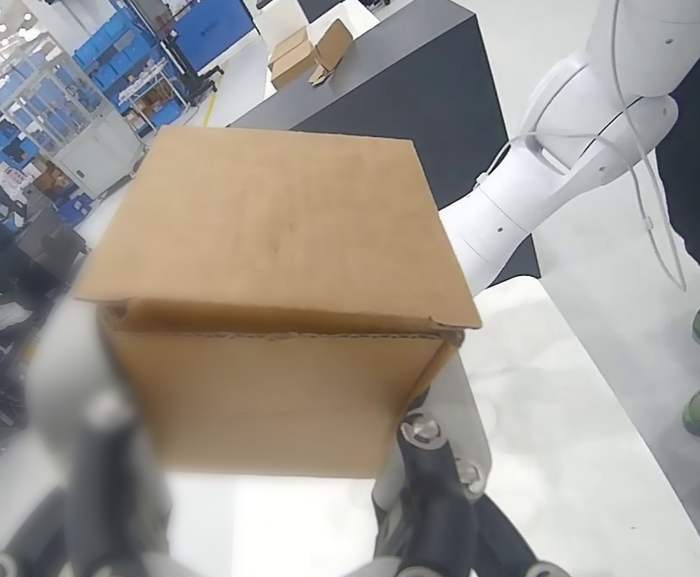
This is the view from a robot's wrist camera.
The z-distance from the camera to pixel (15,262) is 11.7 ft.
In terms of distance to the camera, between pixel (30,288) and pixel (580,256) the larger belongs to pixel (30,288).
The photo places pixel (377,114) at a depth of 3.6 ft.
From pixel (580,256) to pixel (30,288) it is 14.7 ft.
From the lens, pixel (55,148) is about 17.8 ft away.
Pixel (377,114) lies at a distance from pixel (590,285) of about 2.9 ft.
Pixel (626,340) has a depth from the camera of 4.3 ft.
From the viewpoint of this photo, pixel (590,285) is 4.8 ft away.
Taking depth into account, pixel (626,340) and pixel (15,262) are 15.4 ft apart.
